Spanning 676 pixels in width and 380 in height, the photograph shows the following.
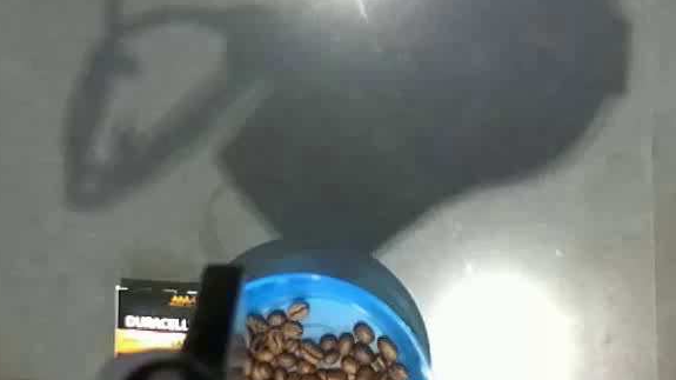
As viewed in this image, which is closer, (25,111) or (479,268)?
(479,268)

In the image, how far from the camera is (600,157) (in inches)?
16.09

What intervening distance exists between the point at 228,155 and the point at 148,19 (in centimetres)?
8.0

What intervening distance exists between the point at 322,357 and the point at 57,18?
0.22m

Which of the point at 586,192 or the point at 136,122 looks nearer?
the point at 586,192

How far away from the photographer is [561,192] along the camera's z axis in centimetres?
41.2

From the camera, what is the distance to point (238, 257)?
1.424 ft

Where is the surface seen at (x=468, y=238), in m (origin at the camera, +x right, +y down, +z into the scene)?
(0.063, 0.024, 0.418)

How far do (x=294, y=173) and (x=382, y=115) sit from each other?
0.05m

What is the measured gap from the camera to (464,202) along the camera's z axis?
418 mm

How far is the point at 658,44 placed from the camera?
403 mm

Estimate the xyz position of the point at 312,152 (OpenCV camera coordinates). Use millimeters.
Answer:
(-13, -18, 427)

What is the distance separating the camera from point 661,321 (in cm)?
40.7

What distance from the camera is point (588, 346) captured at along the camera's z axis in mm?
412

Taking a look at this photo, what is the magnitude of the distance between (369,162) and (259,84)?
0.07m

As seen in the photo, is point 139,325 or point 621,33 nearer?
point 621,33

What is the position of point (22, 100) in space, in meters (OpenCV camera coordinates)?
(-0.163, -0.046, 0.446)

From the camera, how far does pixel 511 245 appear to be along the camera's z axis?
0.42m

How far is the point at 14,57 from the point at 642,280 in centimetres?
33.2

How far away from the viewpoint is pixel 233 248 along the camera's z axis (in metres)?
0.43

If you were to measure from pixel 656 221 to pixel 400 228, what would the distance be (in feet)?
0.39
